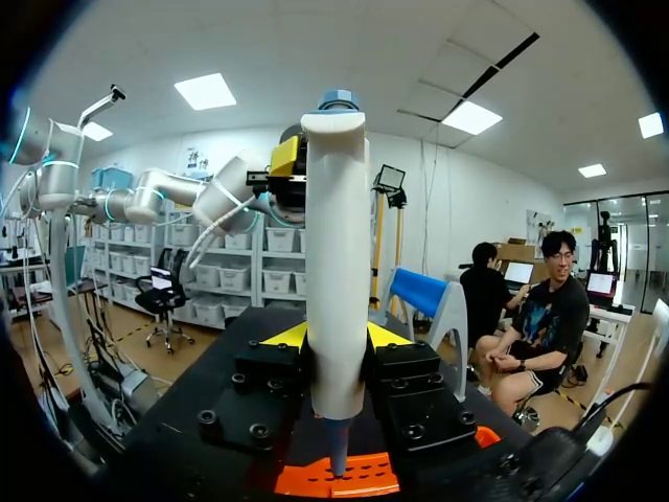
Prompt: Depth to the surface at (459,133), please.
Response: ~238.7 centimeters

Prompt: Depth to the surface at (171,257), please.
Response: ~173.0 centimeters

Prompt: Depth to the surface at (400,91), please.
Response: ~178.6 centimeters

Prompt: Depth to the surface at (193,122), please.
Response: ~223.9 centimeters

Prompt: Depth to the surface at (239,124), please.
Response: ~251.6 centimeters

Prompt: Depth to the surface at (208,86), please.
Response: ~153.1 centimeters

